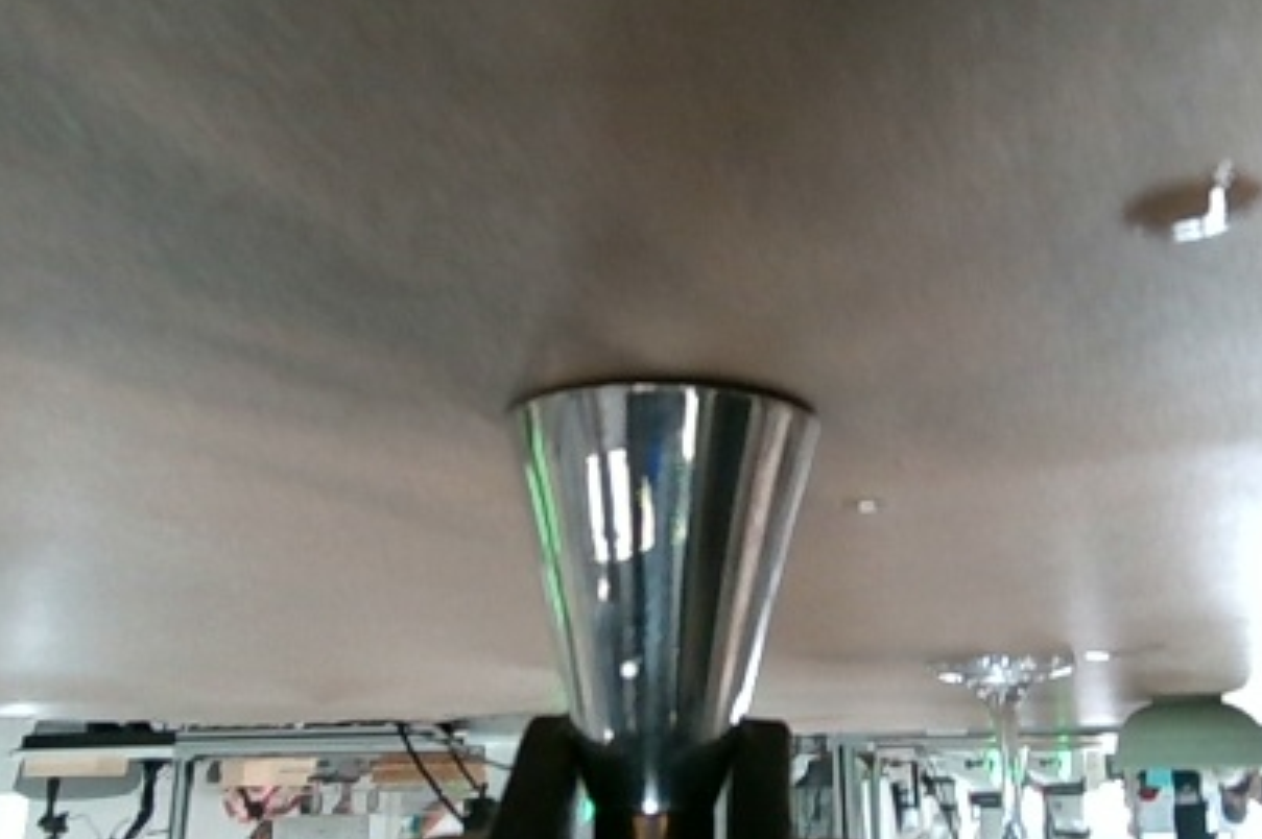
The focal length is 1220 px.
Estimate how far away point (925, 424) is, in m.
0.164
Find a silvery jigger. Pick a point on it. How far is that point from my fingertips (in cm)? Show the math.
Where the fingertips would meet: at (653, 835), depth ≈ 16.4 cm
Silvery jigger: at (659, 571), depth ≈ 14.2 cm
Forward = object depth − fingertip depth = 14.2 − 16.4 = -2.2 cm
Right of the fingertips ≈ 0.2 cm
Down from the fingertips ≈ -3.9 cm
Straight-line distance = √(forward² + right² + down²) = √((-2.2)² + 0.2² + (-3.9)²) = 4.5 cm
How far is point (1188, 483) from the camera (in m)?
0.202
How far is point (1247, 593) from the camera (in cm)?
33.5
